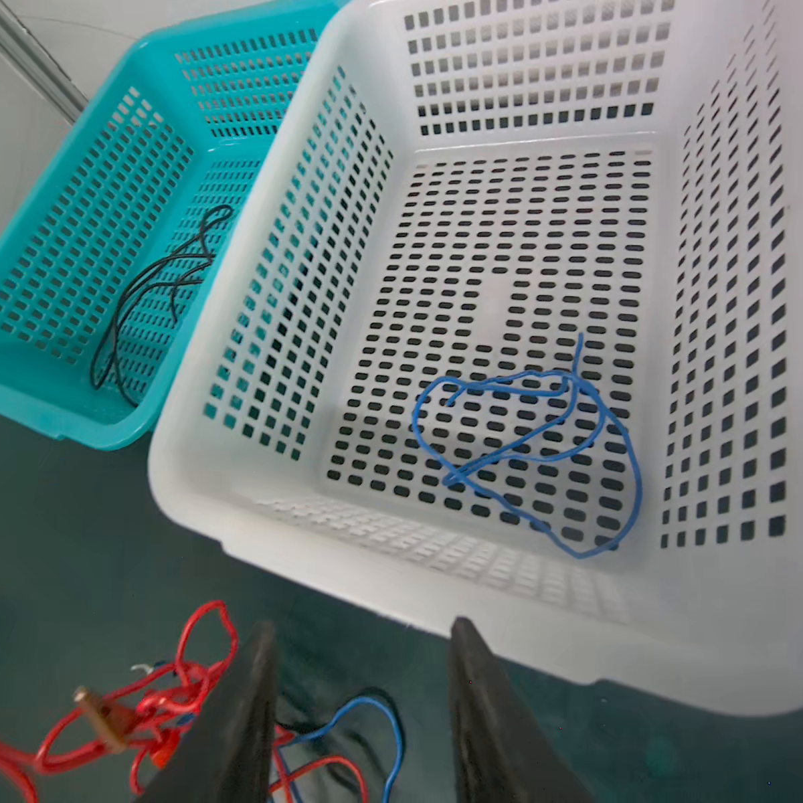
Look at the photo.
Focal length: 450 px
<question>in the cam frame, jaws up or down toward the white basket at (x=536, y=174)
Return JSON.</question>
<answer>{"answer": "up"}</answer>
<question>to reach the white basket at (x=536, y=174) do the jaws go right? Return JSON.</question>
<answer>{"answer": true}</answer>
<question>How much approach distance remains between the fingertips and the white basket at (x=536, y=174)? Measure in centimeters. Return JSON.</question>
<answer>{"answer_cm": 29.5}</answer>
